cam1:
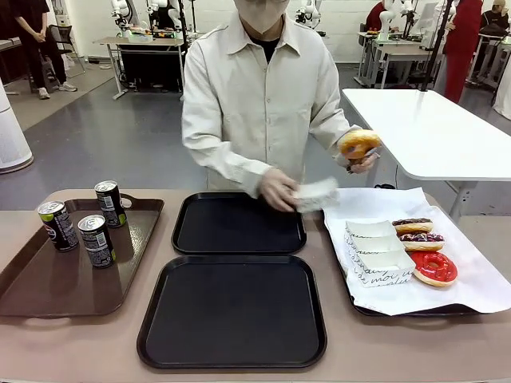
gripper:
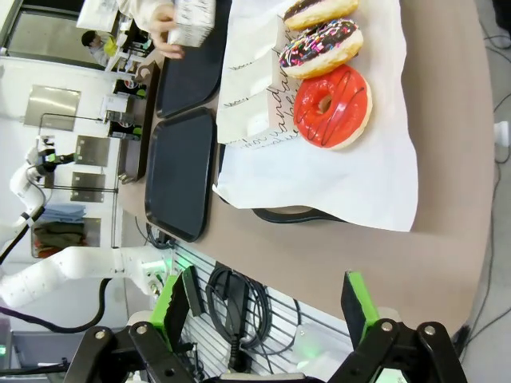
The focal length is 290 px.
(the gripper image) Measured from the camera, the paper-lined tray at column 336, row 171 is 302 mm away.
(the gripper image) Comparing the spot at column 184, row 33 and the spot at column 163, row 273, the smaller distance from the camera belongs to the spot at column 184, row 33.
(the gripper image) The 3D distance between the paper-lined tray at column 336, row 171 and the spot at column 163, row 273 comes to 853 mm.
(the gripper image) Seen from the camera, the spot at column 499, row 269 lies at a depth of 703 mm.
